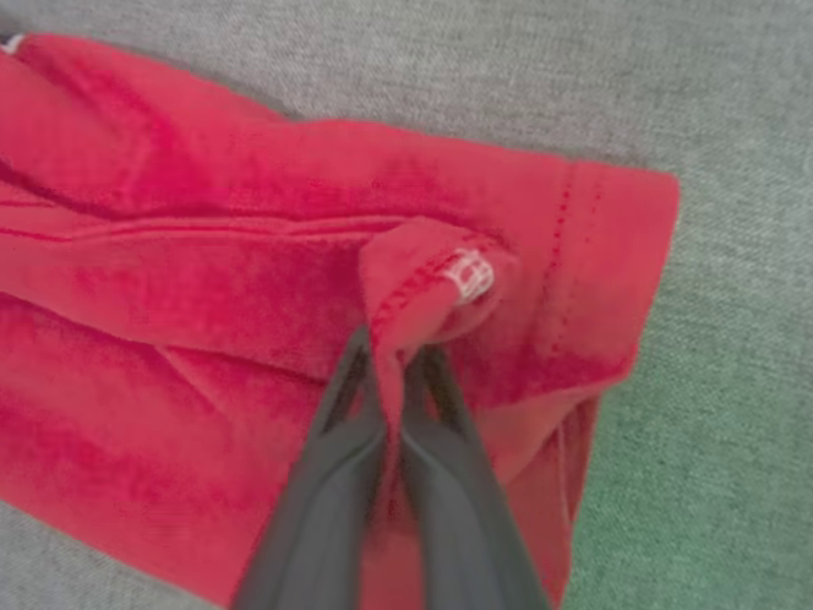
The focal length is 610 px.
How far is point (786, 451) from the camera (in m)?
0.112
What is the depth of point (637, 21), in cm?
12.3
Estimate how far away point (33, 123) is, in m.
0.128
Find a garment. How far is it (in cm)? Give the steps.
Location: (12, 238)
Edges: (20, 507), (140, 56)
Size in pixels = sqrt((140 - 20)^2 + (507 - 56)^2) = 467 px
Physical size ≈ 10.2 cm
Depth = focal length * physical size / size in pixels = 610 * 10.2 / 467 = 13.3 cm
